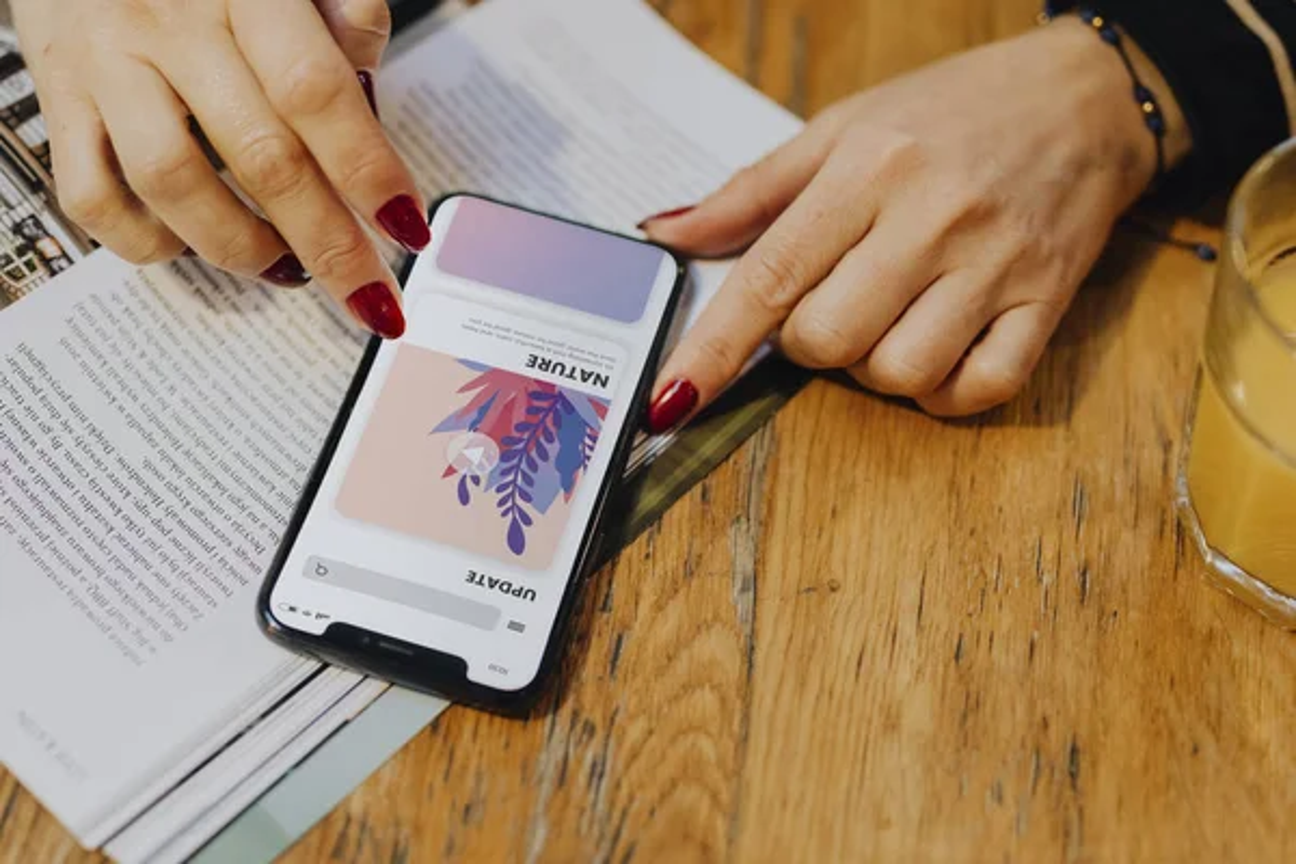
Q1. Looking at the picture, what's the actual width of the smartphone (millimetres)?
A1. 73

